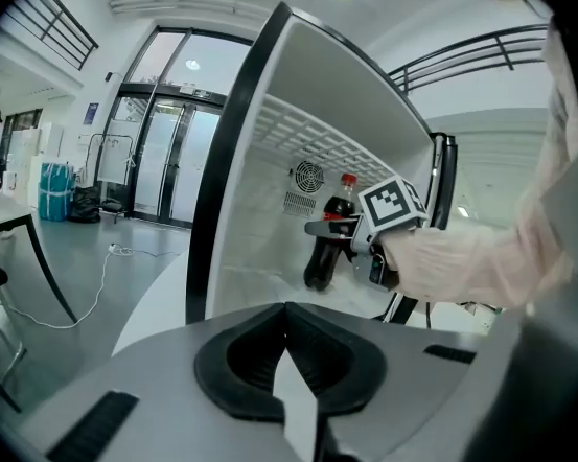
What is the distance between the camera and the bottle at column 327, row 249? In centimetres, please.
31.1
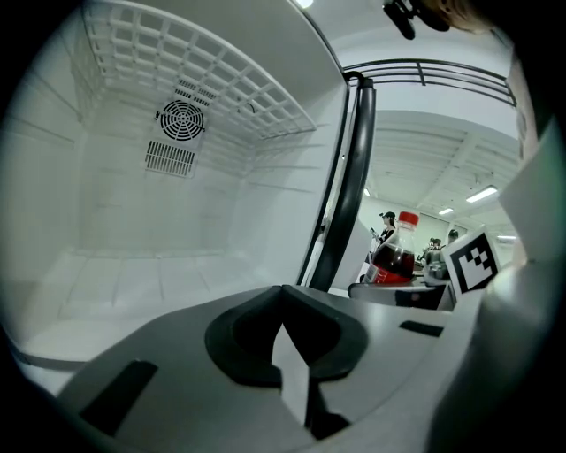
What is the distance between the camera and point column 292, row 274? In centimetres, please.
22.4
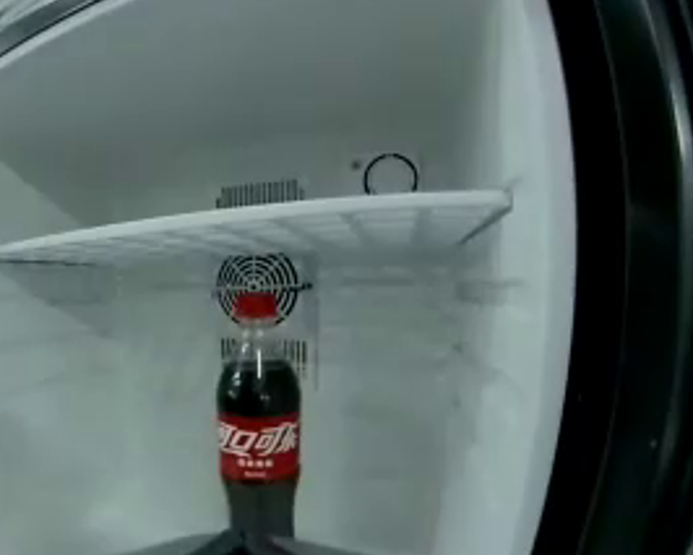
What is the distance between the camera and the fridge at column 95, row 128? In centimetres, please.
26.3
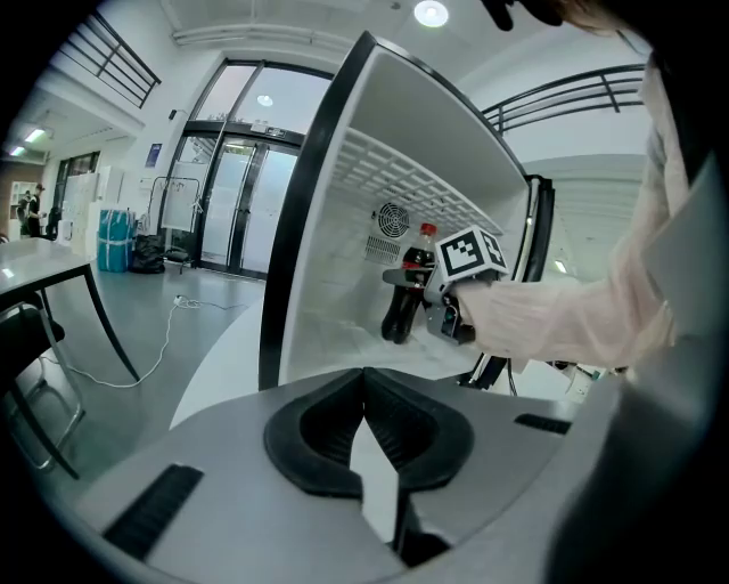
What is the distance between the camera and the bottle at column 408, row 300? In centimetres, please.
32.3
